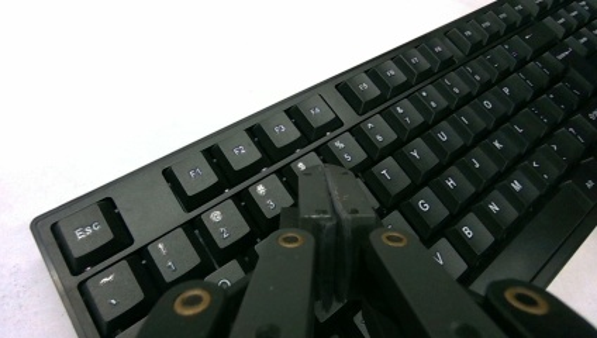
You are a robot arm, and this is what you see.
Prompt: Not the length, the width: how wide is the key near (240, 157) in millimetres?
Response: 15 millimetres

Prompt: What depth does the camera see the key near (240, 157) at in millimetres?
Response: 117 millimetres

